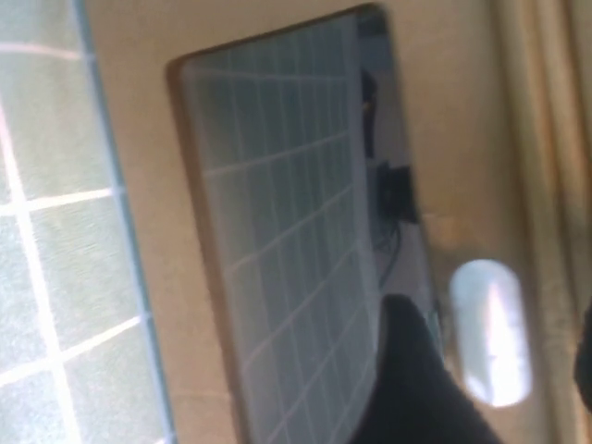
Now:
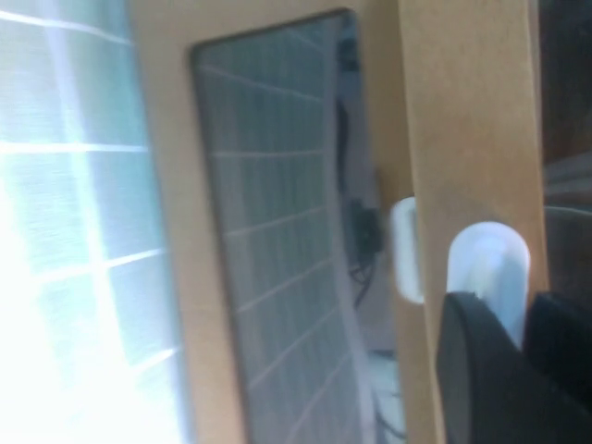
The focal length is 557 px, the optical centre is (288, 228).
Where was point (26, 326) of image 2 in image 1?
out of view
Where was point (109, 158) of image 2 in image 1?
[66, 214]
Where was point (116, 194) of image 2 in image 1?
[78, 259]
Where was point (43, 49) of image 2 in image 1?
out of view
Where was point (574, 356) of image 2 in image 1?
on the gripper
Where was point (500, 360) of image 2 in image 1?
on the gripper
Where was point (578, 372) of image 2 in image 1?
on the gripper
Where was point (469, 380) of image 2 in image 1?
on the gripper
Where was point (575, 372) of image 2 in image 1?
on the gripper
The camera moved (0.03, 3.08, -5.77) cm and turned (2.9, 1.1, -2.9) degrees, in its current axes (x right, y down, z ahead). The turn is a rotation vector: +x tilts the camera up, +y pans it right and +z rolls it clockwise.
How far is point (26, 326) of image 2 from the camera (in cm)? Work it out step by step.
Same point in image 1: out of view, so can't triangulate
Depth ≈ 20.3 cm
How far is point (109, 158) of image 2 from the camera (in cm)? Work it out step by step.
Same point in image 1: (66, 214)
Lens distortion: small
Corrected for the turn = (66, 214) rotated by (-2.9, -1.1, 2.9) degrees = (54, 231)
Disparity in y = 231 - 158 = 73 px
Pixels from centre = 231 - 228 = 3 px
Depth = (focal length · move down - pixels from centre · move ahead) / disparity = (557 · 3.08 - 3 · (-5.77)) / 73 = (1715.56 - (-17.31)) / 73 = 1732.87 / 73 = 23.7 cm
